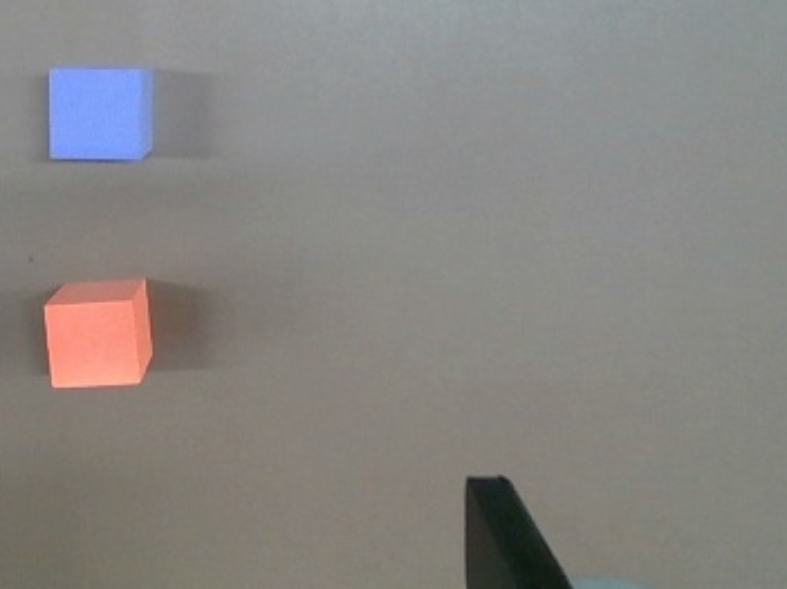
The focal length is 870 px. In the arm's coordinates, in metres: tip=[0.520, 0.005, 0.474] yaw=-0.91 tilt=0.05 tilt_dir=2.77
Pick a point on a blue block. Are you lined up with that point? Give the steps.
Blue block: at (99, 106)
Going straight down, the gripper lands at: (272, 168)
Offset right in the picture ~ -0.111 m
Offset up in the picture ~ 0.051 m
Picture right, in the arm's axes = (cos(yaw), sin(yaw)) = (cos(-0.91), sin(-0.91)) = (0.614, -0.790)
Picture up, in the arm's axes = (-sin(yaw), cos(yaw)) = (0.790, 0.614)
Move = offset right * picture right + offset up * picture up = -0.111 * (0.614, -0.790) + 0.051 * (0.790, 0.614) = (-0.028, 0.119) m
Goal = tip + move = (0.520, 0.005) + (-0.028, 0.119) = (0.492, 0.124) m
Length of the move = sqrt((-0.028)**2 + 0.119**2) = 0.122 m
Lined up (within 0.02 m)? 0.122 >= 0.02, so no
